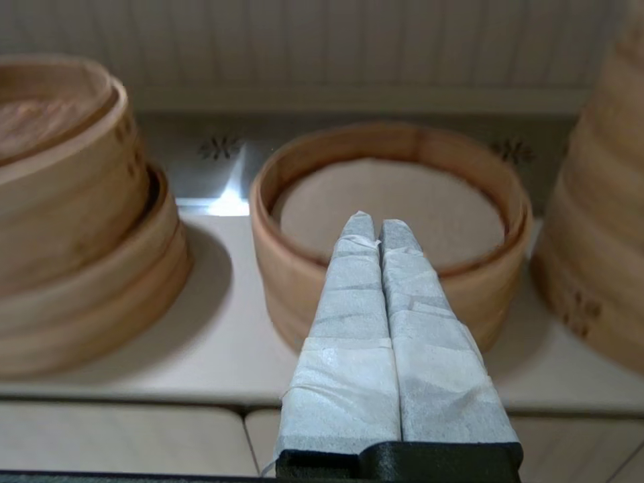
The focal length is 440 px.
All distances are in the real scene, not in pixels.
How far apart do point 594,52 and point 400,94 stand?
1.145 ft

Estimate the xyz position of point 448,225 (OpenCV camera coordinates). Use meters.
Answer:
(0.116, -0.015, 0.398)

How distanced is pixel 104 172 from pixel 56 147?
1.44 inches

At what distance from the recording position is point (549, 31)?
745mm

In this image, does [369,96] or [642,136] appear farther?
[369,96]

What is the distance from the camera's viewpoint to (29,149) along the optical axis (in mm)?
333

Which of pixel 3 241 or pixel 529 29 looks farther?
pixel 529 29

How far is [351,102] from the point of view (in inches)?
33.54

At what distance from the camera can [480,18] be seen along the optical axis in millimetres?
741

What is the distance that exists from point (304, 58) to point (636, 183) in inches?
25.10

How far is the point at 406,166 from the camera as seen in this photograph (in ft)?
1.548

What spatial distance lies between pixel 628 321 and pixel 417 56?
60.0cm

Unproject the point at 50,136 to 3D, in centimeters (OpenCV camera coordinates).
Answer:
(-20.8, -8.0, 34.1)

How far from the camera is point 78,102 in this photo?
439mm

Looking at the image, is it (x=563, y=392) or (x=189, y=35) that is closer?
(x=563, y=392)

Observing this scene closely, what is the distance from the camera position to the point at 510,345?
0.426 m

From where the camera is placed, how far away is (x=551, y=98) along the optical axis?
2.687ft
